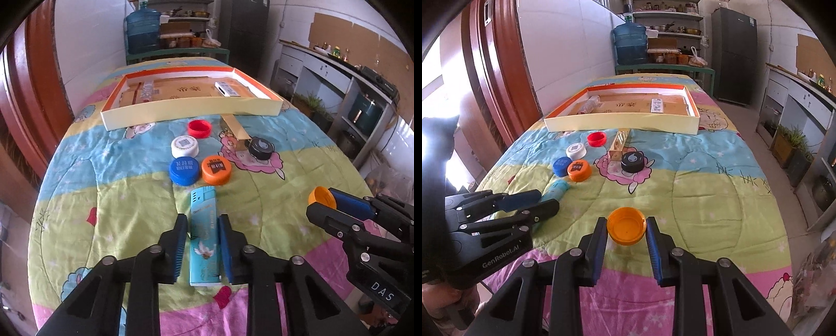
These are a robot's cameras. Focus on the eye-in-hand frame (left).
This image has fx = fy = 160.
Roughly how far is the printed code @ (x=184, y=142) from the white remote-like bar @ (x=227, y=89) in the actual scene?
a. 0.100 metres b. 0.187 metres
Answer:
b
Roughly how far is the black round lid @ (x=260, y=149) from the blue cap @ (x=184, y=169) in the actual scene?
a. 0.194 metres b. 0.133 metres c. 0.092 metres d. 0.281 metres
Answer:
c
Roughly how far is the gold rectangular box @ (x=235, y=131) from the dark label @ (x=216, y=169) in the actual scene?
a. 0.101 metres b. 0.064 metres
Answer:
b
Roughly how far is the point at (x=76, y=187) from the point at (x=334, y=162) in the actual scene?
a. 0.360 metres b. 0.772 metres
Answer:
a
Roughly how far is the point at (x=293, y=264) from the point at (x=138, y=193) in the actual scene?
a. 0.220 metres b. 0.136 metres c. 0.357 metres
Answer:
b
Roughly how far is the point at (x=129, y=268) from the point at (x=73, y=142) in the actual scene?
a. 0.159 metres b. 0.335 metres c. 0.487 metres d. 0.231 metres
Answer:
d
